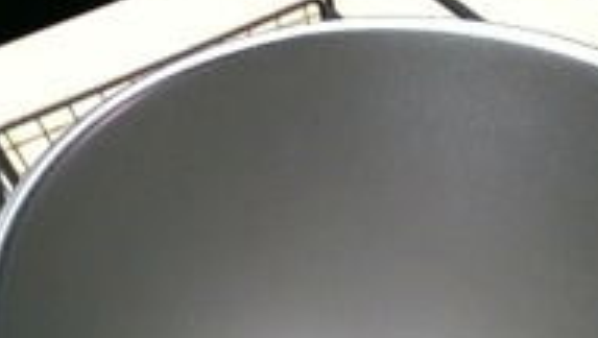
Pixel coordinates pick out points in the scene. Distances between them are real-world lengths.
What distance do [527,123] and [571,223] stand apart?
14 millimetres

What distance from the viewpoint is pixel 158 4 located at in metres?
0.480

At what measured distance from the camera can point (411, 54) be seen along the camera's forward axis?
8.6 cm

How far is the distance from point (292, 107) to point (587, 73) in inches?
1.39

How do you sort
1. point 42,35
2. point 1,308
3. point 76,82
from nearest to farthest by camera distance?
point 1,308, point 76,82, point 42,35

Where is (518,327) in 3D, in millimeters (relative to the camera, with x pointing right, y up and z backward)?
(31, -23, -95)

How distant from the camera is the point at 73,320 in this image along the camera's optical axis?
0.227 feet

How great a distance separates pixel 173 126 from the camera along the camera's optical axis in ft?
0.265

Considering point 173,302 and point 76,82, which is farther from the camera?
point 76,82

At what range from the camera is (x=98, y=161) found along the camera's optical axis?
74 millimetres

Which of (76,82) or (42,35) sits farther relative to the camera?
(42,35)

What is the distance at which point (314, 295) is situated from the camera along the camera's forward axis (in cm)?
10.0

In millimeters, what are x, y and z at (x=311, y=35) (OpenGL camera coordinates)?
(2, 16, -84)

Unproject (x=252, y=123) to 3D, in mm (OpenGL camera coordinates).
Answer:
(-6, 6, -88)

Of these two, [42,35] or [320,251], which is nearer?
[320,251]

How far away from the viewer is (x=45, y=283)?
0.065 metres

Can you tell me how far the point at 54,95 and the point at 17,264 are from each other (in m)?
0.380

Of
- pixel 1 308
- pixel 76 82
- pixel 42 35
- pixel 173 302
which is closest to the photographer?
pixel 1 308

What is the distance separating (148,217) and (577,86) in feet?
0.172

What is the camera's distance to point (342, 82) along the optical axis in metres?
0.088

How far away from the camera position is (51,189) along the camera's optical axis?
0.221ft

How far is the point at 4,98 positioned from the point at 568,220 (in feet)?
1.323
